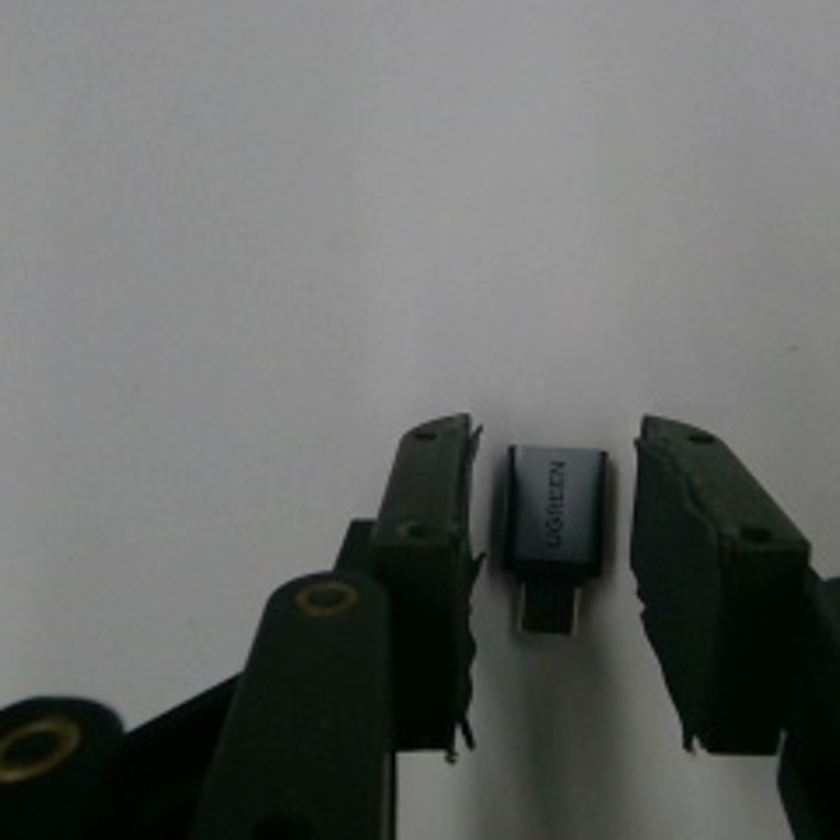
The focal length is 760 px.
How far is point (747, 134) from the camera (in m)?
0.12
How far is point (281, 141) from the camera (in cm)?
12.8
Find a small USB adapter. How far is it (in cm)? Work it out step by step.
Pixel: (554, 477)
Endpoints: (550, 632), (557, 450)
Apparent span = sqrt((557 - 550)^2 + (632 - 450)^2) = 182 px
True span: about 2.6 cm
Distance from the camera = focal length * true span / apparent span = 760 * 2.6 / 182 = 10.9 cm
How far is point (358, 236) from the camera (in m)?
0.12
